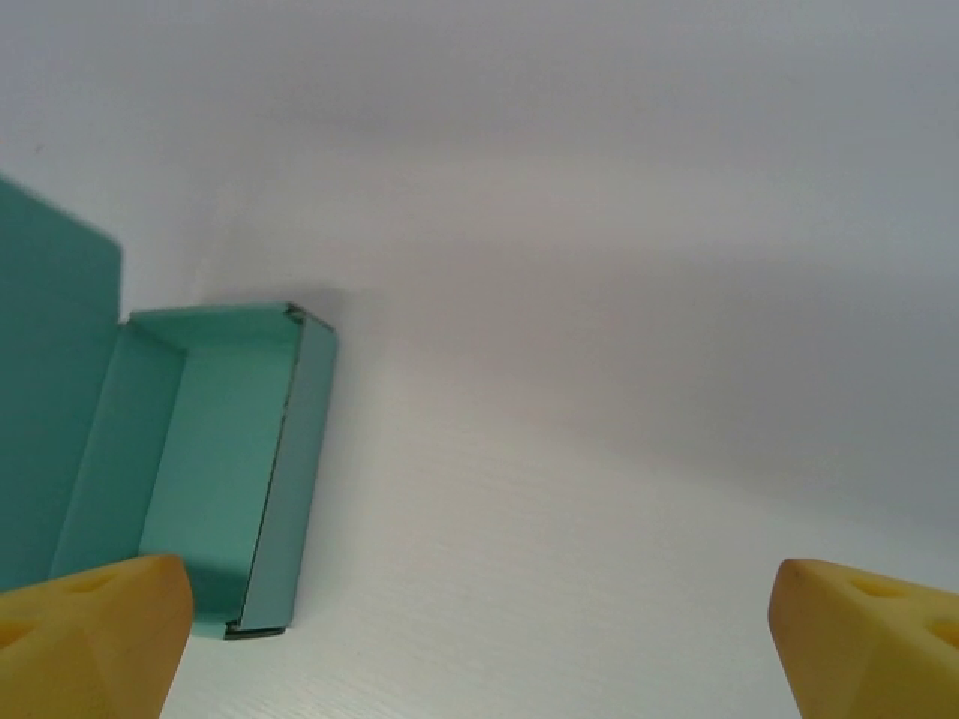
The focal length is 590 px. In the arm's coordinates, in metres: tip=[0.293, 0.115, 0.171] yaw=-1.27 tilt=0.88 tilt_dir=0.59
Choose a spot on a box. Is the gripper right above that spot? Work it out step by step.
Box: pixel (212, 465)
Where the gripper would land: (614, 585)
Gap right in the image: about -0.202 m
Gap up in the image: about 0.058 m
Image right, in the arm's axes = (cos(yaw), sin(yaw)) = (cos(-1.27), sin(-1.27)) = (0.296, -0.955)
Image up, in the arm's axes = (-sin(yaw), cos(yaw)) = (0.955, 0.296)
Move = gap right * image right + gap up * image up = -0.202 * (0.296, -0.955) + 0.058 * (0.955, 0.296) = (-0.004, 0.210) m
New position = tip + move = (0.293, 0.115) + (-0.004, 0.210) = (0.289, 0.325) m
Length of the move = sqrt((-0.004)^2 + 0.210^2) = 0.210 m
Lined up (within 0.02 m)? 0.210 >= 0.02, so no
